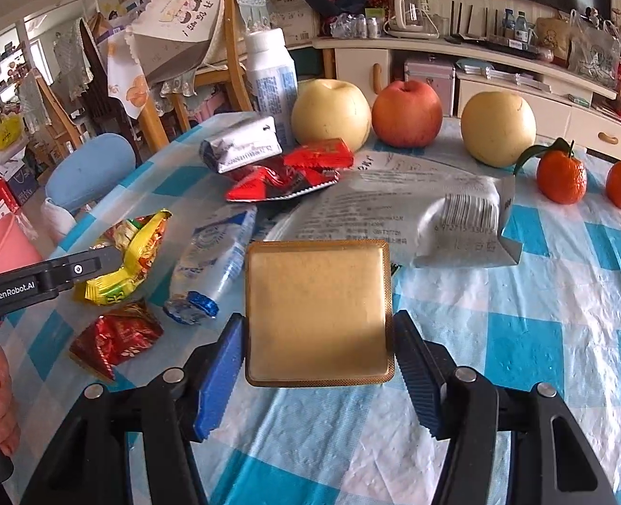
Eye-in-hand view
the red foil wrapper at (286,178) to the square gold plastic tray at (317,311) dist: 126 millimetres
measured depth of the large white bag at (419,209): 139 millimetres
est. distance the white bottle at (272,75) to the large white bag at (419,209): 212 millimetres
